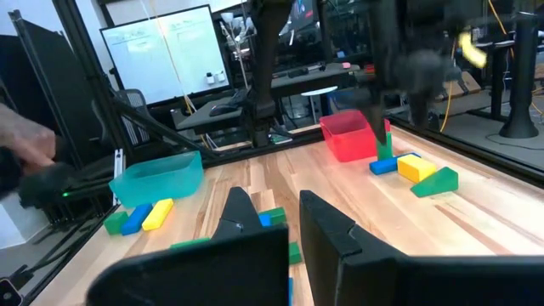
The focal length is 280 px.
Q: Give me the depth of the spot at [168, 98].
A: About 3242 millimetres.
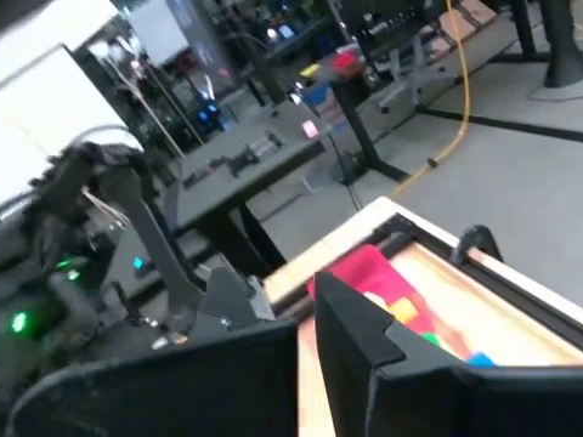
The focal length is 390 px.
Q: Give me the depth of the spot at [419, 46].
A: About 2947 millimetres.
